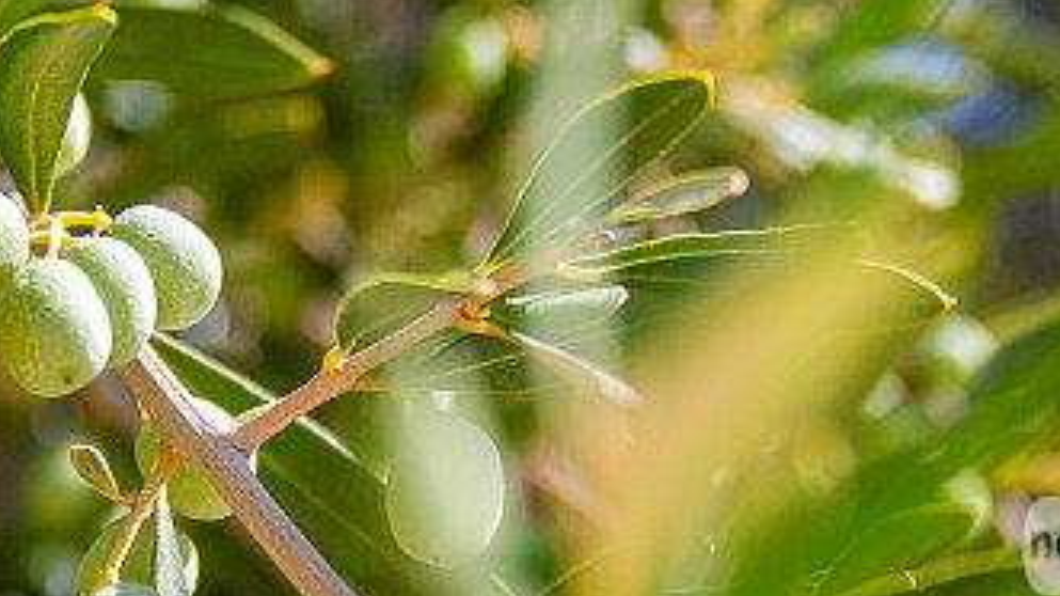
Question: More than 0.03 m wide: is that true of the unripe olive near <446, 488>? (yes/no)
Answer: no

Question: What is the distance between the camera and the thin stem near <357, 366>? A rough figure will do.
Answer: 0.32 m

